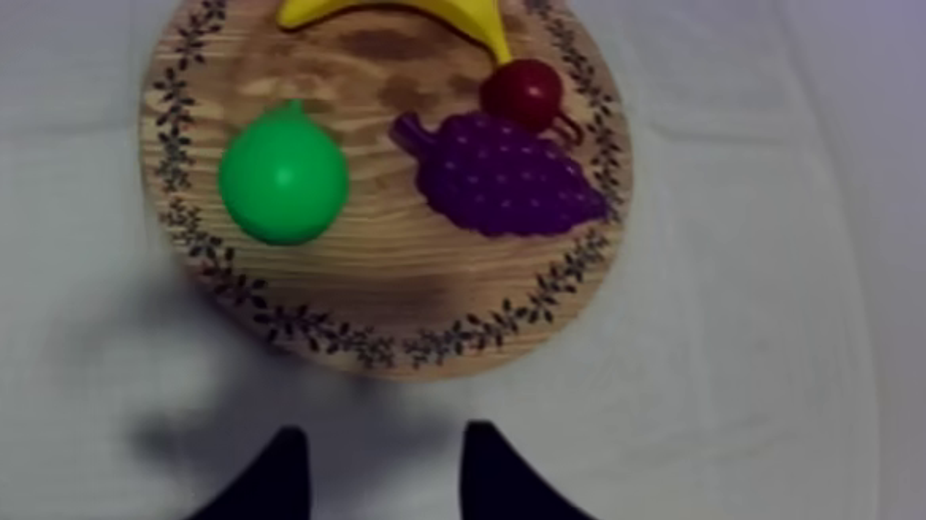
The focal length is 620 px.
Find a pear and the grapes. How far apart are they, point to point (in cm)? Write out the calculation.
Pear: pixel (284, 173), depth ≈ 27.3 cm
Grapes: pixel (501, 172), depth ≈ 31.0 cm
Offset in the image plane ≈ 10.4 cm
Depth offset = 31.0 - 27.3 = 3.7 cm
Straight-line distance = sqrt(offset in the image plane^2 + depth offset^2) = sqrt(10.4^2 + 3.7^2) = 11.0 cm
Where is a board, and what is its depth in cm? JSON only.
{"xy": [384, 270], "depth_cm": 33.6}
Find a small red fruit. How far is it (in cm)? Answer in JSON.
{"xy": [524, 91], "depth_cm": 33.0}
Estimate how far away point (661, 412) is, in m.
0.375
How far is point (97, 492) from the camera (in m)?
0.288
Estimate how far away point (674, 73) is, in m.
0.408
